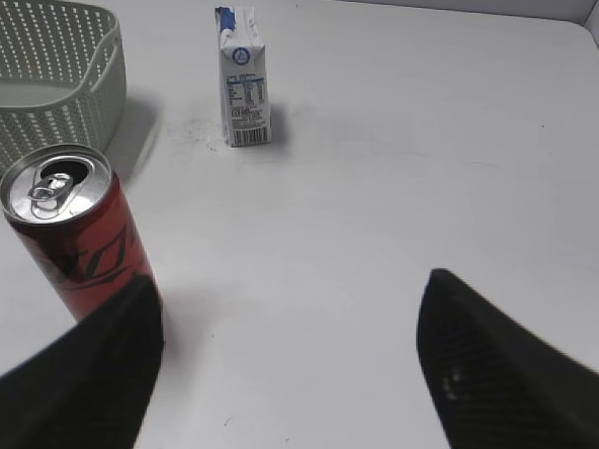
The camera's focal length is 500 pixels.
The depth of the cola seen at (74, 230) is 26.1 centimeters.
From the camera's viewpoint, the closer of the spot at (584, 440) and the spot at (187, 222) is the spot at (584, 440).
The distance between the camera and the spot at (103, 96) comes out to 42.7 centimeters.
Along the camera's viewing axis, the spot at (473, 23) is 65.1 centimeters out.
